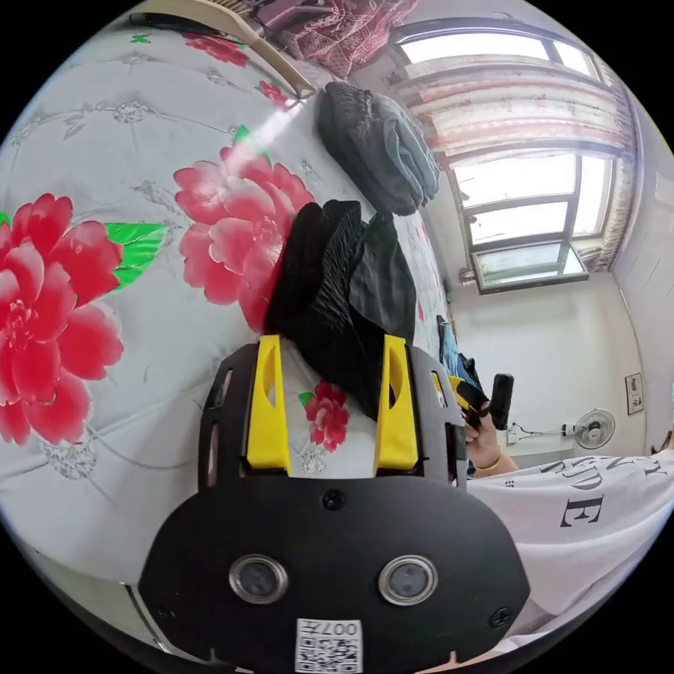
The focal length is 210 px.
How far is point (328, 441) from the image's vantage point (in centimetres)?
21.4

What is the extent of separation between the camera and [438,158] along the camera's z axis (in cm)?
102.5

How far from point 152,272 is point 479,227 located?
9.313 feet

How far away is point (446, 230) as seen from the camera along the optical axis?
1.812 metres

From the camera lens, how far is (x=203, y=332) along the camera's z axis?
125mm

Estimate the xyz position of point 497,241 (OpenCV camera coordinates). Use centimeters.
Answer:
(204.3, -121.1, 206.2)

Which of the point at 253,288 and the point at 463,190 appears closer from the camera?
the point at 253,288

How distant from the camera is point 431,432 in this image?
70mm

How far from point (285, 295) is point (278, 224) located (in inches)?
3.17

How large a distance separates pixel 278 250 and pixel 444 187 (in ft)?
6.340

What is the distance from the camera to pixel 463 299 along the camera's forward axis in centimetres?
249.9

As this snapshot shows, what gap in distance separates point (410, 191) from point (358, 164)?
0.170 m

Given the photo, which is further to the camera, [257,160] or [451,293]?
[451,293]

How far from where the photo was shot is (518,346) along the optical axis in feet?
6.625

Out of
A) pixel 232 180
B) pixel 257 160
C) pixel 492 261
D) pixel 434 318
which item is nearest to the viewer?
pixel 232 180

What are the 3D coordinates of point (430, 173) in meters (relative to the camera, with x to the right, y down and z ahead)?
(0.245, -0.426, 0.425)

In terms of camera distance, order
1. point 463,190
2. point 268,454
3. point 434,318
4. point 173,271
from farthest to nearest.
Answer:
point 463,190 → point 434,318 → point 173,271 → point 268,454

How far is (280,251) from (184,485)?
0.672 feet

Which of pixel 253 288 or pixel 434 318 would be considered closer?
pixel 253 288

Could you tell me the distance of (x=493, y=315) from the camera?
2245 millimetres

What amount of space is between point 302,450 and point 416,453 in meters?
0.147

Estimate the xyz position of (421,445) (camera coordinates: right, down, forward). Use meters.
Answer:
(0.030, 0.039, 0.066)

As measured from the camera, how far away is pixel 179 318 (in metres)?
0.112
